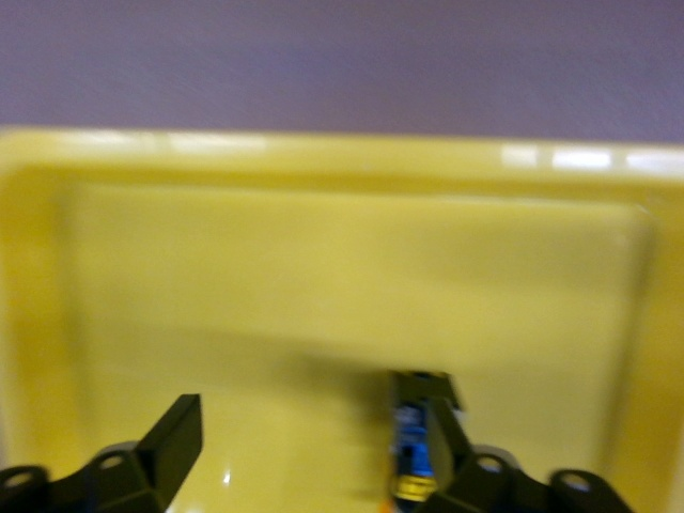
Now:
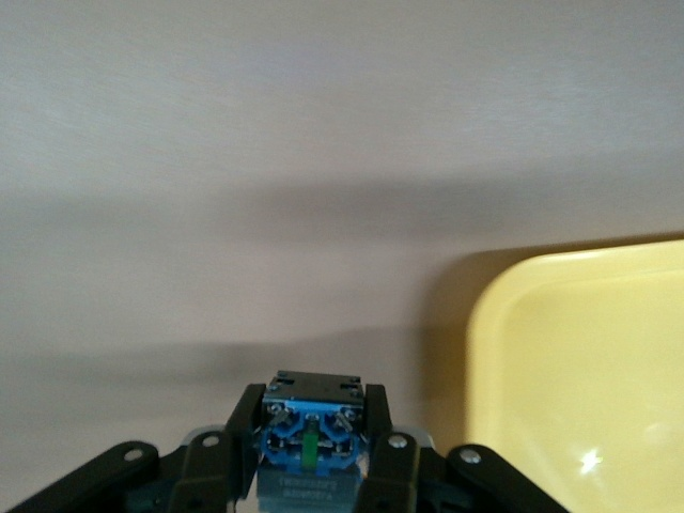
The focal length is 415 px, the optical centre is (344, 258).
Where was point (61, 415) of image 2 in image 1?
out of view
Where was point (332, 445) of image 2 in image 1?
moved
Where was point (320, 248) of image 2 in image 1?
out of view
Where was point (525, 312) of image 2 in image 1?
[102, 224]
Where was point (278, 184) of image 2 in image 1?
out of view
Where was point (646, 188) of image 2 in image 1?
[239, 95]
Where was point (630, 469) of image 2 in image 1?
[258, 444]
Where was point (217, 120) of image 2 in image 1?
out of view
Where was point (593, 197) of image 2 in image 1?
[172, 98]
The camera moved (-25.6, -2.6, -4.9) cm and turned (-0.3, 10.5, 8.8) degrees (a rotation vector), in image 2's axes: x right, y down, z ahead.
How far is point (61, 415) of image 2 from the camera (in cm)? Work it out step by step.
Match in image 1: out of view, so can't triangulate
Depth by eye: about 20.6 cm
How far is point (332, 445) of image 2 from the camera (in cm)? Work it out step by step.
Match in image 1: it moved, so can't triangulate
Depth by eye: about 14.0 cm
